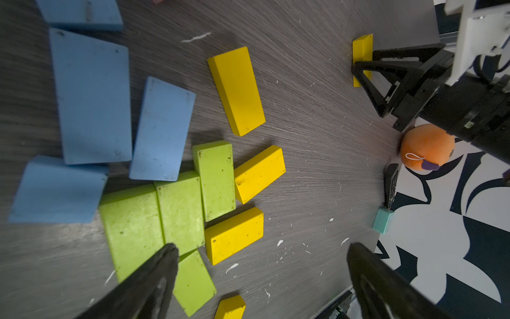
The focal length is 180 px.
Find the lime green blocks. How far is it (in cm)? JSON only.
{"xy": [179, 209], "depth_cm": 13.5}
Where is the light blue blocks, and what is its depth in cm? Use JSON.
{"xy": [93, 96], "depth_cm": 9.3}
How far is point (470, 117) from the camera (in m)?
0.18
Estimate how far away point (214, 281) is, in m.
0.19
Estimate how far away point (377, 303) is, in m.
0.08
